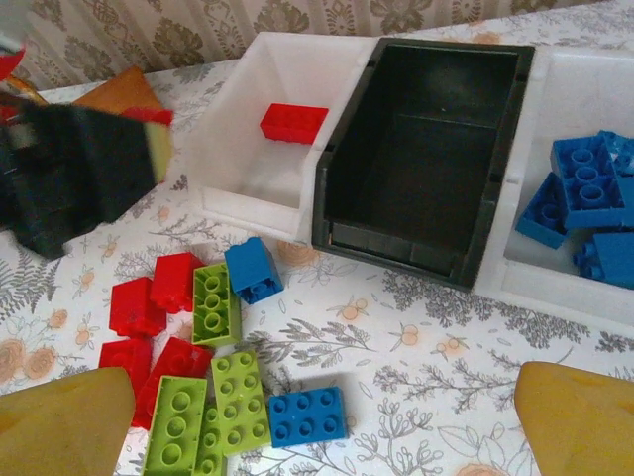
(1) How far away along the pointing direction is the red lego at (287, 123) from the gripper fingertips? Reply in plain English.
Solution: I'd say 0.320 meters.
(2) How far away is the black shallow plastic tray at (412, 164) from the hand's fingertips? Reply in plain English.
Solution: The black shallow plastic tray at (412, 164) is 0.286 meters away.
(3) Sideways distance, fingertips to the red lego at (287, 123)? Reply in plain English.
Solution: 0.030 meters to the left.
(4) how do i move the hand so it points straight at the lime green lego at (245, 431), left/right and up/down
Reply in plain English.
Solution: About 0.049 meters to the left and 0.149 meters down.
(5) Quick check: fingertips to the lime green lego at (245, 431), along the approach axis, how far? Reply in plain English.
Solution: 0.105 meters in the pointing direction.
